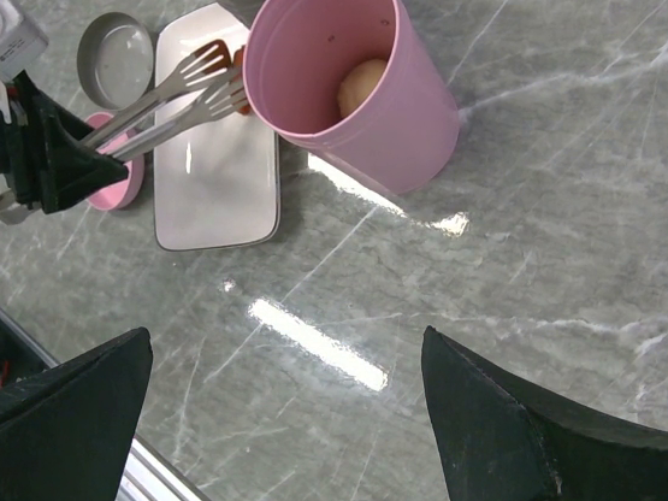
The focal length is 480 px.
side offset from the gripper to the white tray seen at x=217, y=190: left by 0.083 m
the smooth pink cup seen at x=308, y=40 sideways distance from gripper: right by 0.009 m
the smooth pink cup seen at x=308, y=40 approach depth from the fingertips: 0.265 m
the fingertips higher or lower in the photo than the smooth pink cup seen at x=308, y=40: lower
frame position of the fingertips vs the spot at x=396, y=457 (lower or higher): higher
